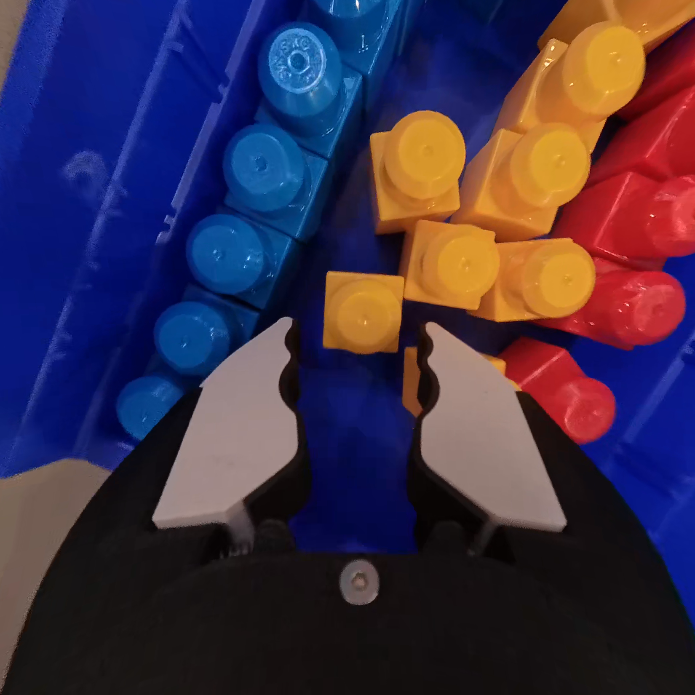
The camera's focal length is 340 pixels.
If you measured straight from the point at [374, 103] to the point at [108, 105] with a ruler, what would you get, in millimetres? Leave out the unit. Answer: 117
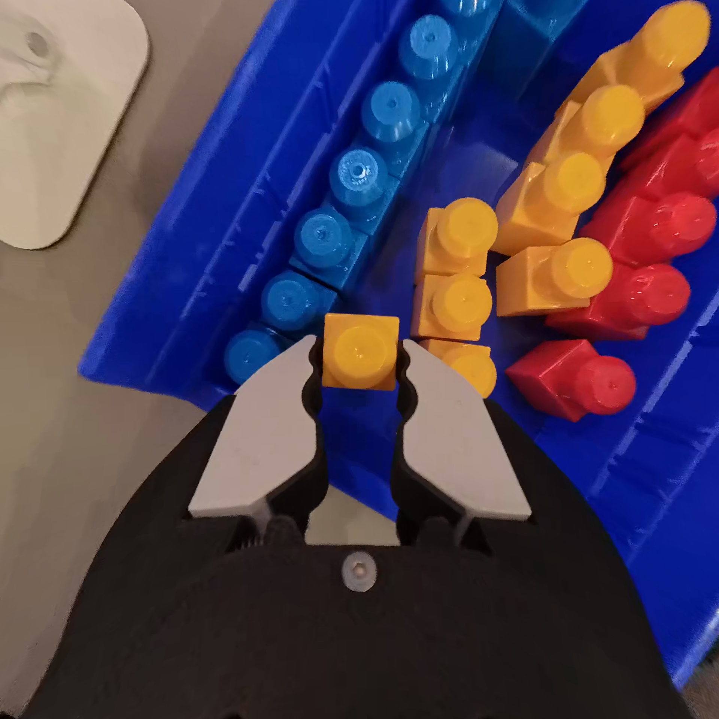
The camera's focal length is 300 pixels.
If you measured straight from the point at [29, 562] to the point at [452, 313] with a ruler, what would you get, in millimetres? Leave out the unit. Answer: 322
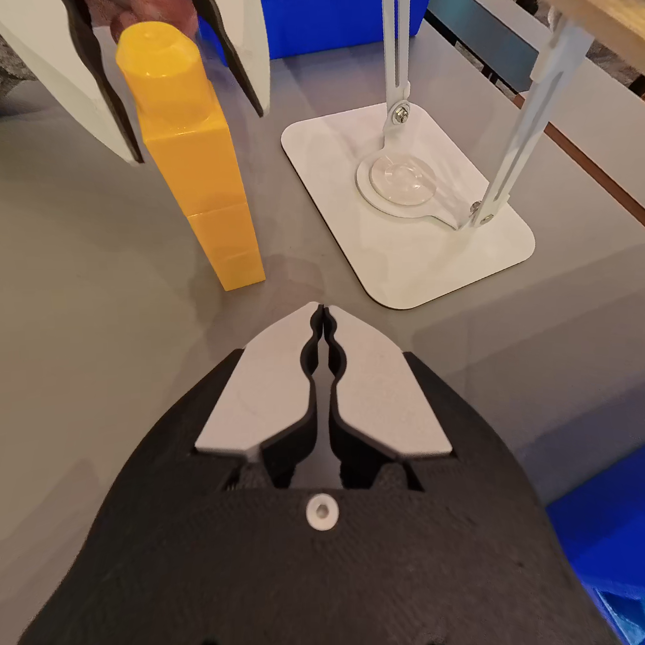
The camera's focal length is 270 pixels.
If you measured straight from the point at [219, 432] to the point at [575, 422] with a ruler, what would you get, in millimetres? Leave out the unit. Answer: 233
